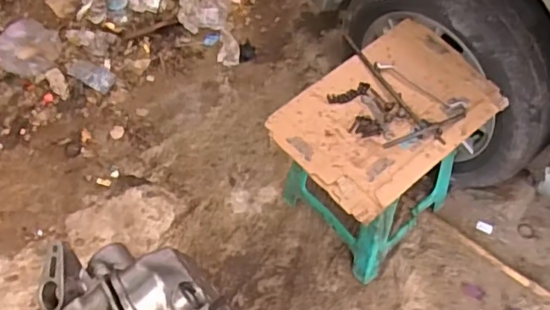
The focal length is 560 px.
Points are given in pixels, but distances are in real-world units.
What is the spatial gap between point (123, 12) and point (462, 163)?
108.4 centimetres

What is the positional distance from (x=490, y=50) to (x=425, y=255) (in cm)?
55.7

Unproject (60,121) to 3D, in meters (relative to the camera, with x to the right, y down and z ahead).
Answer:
(-0.606, -0.094, 1.582)

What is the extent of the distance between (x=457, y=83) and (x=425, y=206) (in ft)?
1.289

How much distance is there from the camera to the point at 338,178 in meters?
1.021

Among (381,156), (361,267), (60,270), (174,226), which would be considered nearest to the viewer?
(60,270)

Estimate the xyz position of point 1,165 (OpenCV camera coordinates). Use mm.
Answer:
(-752, 30, 1540)

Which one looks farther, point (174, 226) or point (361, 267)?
point (174, 226)

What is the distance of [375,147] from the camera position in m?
1.044

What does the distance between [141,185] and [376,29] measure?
73.5 cm

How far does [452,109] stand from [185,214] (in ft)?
2.493

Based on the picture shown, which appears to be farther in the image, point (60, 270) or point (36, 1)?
point (36, 1)

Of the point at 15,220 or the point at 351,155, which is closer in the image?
the point at 351,155

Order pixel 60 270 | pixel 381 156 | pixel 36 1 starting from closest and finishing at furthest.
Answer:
pixel 60 270 < pixel 381 156 < pixel 36 1

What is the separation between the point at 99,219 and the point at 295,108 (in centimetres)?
66.1

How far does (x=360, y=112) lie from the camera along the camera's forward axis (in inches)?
43.01

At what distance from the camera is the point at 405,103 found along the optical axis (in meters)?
1.100

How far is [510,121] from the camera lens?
1.148 meters

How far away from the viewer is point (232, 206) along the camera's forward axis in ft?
4.957

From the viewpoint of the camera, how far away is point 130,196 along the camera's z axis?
1492mm

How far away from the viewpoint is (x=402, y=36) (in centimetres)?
119.0

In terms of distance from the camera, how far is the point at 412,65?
1.146 metres

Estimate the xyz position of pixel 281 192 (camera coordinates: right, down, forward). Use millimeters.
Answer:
(17, 103, 1530)
